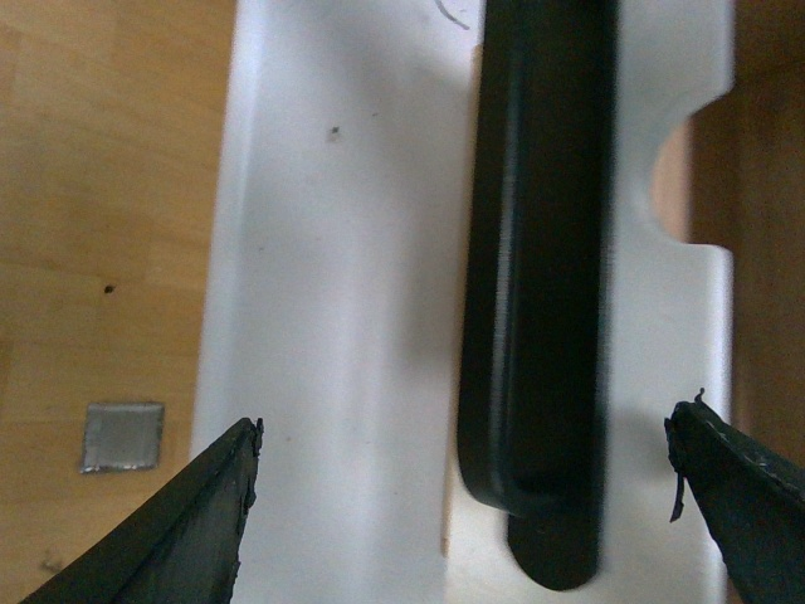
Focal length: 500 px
Operator: how much to nudge the hand left or right for the handle
In inches, please. Just the number. Count right as positive.
Robot: +0.9
Operator: By how much should the gripper move forward to bring its tips level with the handle, in inches? Just the number.
Robot: 0.9
